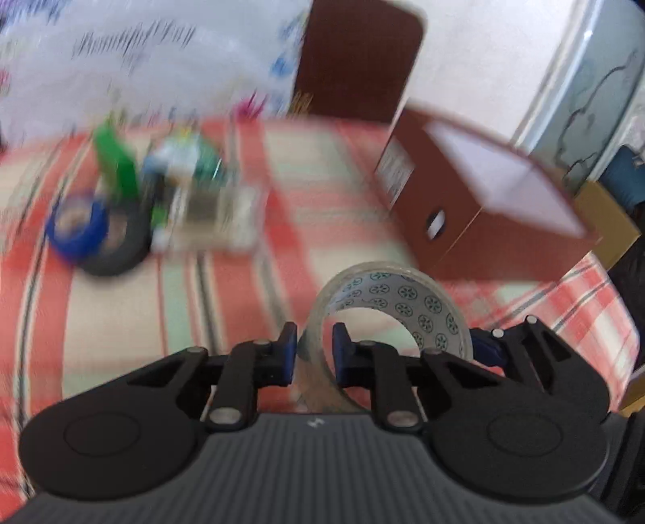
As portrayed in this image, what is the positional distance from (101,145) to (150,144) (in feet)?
0.36

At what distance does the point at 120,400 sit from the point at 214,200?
194 mm

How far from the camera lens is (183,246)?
0.702ft

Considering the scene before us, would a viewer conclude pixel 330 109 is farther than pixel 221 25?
Yes

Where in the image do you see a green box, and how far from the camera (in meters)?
[114,165], 0.197 meters

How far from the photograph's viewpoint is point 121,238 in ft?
0.65

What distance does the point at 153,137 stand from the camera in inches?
12.50

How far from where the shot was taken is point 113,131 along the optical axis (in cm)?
20.8

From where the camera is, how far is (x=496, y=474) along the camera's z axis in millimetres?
37

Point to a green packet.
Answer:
[194,160]

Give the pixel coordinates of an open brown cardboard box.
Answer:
(483, 206)

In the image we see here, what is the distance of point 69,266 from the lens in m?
0.18

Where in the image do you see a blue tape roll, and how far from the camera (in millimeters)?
(78, 225), 174 millimeters

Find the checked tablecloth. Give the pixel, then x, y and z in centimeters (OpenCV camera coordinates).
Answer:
(134, 322), at (-12.3, 4.3, 17.7)

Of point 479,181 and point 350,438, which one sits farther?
point 479,181

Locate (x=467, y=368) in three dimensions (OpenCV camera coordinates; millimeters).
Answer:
(48, 33, 79)

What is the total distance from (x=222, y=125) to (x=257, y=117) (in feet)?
0.22

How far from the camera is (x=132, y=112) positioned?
33.4 cm

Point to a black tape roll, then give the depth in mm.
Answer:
(121, 249), 193 mm

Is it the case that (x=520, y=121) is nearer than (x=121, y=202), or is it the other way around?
(x=121, y=202)

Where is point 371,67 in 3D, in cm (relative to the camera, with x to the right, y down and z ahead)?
(9.6, -31.3, 41.2)

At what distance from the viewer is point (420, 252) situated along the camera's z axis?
0.28 meters

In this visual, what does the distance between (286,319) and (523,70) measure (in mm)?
811
